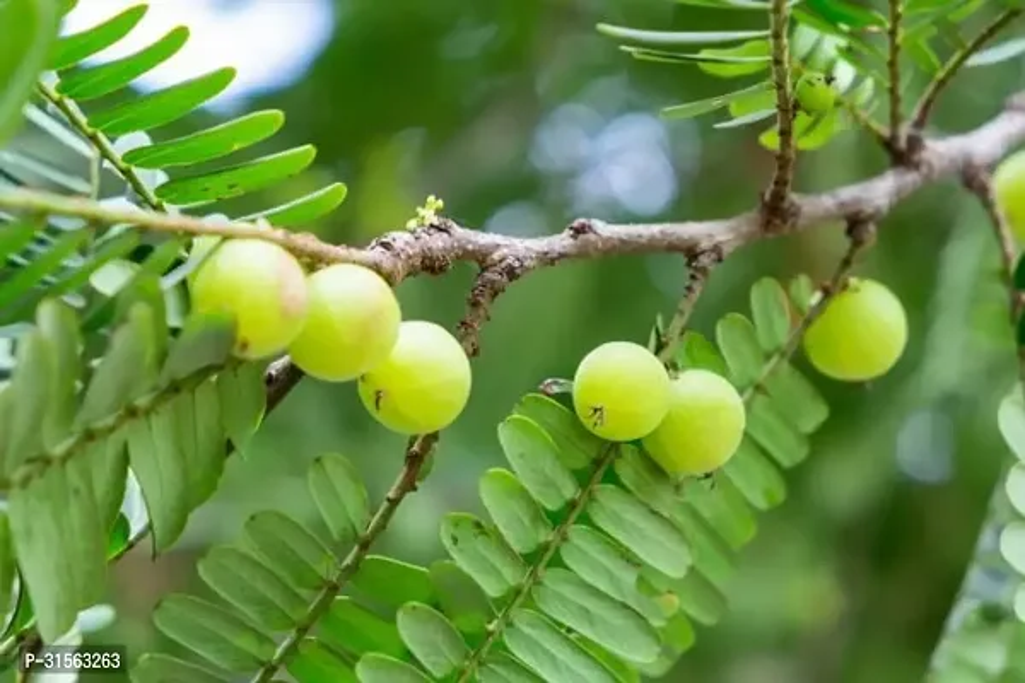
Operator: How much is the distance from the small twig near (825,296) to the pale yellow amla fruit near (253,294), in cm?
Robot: Straight line: 18.3 cm.
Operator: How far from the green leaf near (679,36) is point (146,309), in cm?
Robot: Around 15.5 cm, point to point.
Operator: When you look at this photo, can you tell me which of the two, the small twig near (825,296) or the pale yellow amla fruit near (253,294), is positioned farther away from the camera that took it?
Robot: Probably the small twig.
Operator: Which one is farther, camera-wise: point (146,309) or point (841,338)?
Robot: The farther one is point (841,338).
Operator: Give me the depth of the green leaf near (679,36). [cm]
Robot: About 44.6 cm from the camera.
